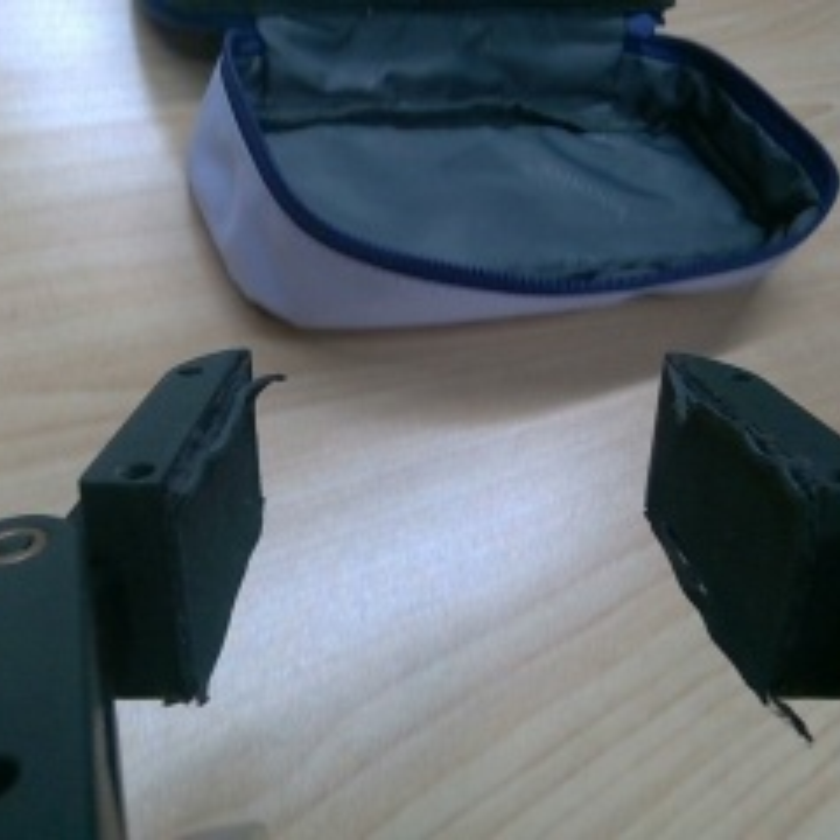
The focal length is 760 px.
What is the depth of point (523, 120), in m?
0.303
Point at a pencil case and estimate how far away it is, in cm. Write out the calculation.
Position in the image: (467, 162)
Endpoints: (190, 164), (831, 164)
Size in the image = 831 - 190 = 641 px
Real size ≈ 22.2 cm
Distance = focal length × real size / size in the image = 760 × 22.2 / 641 = 26.3 cm
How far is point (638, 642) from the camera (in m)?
0.196
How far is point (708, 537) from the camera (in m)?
0.093
